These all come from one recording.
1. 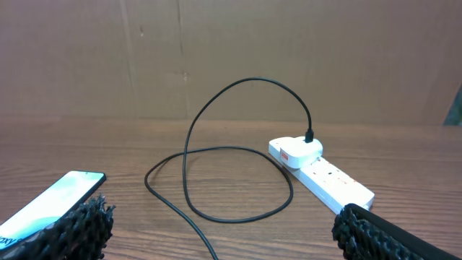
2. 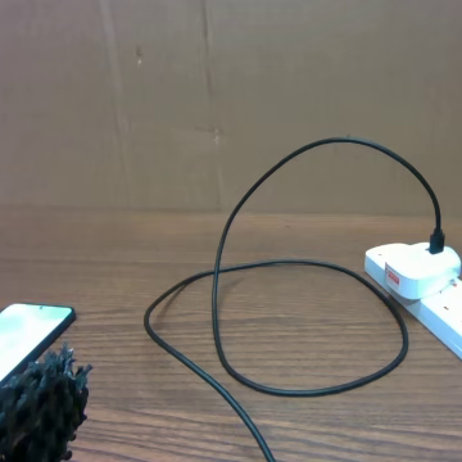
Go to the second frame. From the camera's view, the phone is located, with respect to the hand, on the left.
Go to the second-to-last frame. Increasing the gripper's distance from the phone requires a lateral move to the right.
